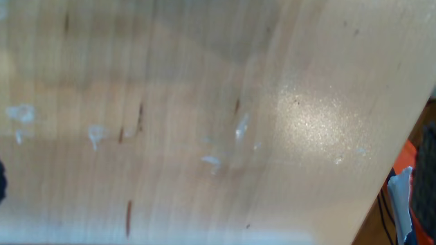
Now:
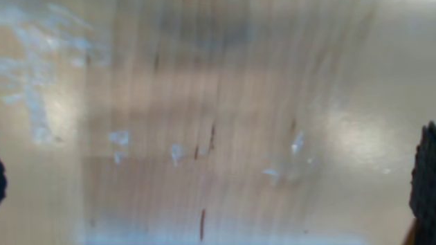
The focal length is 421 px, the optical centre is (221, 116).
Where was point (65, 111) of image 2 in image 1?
out of view
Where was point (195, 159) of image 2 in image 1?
[120, 142]
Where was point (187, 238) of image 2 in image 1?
[110, 233]
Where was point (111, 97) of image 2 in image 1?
[9, 63]
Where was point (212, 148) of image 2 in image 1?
[141, 131]
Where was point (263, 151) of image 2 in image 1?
[201, 135]
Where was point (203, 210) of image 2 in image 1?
[130, 201]
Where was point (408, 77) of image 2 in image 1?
[369, 56]
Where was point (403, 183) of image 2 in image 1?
[357, 175]
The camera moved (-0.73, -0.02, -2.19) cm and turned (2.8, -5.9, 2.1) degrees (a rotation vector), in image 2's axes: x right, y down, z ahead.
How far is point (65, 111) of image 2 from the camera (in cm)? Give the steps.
In image 1: out of view, so can't triangulate
Depth: about 13.3 cm
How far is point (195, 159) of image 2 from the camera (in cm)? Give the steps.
In image 1: (120, 142)
Lens distortion: small
Without the rotation = (120, 142) rotated by (-2.8, 5.9, -2.1) degrees = (166, 165)
Shift in x = 166 - 195 = -29 px
Pixels from centre = 166 - 221 = -55 px
Depth = (focal length * move right - pixels from centre * move ahead) / shift = (421 * (-0.73) - (-55) * (-2.19)) / (-29) = (-307.33 - 120.45) / (-29) = -427.78 / (-29) = 14.8 cm
